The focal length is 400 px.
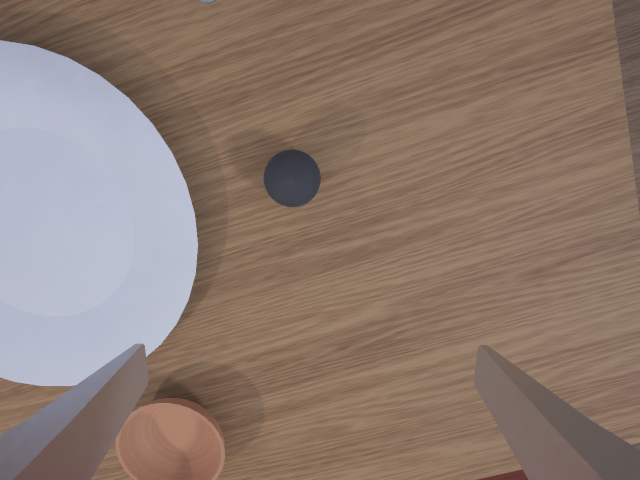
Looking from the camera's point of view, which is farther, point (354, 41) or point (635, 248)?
point (635, 248)

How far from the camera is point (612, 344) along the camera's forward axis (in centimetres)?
32.6

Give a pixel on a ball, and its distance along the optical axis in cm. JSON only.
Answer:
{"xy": [292, 178], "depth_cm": 26.1}

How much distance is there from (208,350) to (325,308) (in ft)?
0.35

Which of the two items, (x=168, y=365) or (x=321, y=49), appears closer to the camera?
(x=321, y=49)

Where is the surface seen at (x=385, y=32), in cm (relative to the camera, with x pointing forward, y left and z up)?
(27.4, -4.5, 14.4)

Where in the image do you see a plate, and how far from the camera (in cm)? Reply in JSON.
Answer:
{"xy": [84, 222], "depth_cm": 31.1}

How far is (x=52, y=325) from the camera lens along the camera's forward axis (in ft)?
1.09

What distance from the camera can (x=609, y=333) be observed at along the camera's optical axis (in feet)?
1.06

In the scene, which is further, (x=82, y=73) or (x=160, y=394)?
(x=160, y=394)

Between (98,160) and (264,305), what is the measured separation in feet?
0.56

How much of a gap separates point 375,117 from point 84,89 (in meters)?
0.20

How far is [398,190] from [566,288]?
0.517ft

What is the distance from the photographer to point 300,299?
325mm

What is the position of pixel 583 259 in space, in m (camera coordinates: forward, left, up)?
(0.309, -0.206, -0.015)

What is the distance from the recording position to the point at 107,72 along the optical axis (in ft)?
0.94

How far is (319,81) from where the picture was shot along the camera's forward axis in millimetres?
283

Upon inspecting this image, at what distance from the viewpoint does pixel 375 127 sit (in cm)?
29.0

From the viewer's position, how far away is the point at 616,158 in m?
0.29

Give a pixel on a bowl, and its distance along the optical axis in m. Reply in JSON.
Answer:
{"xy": [171, 442], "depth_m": 0.359}
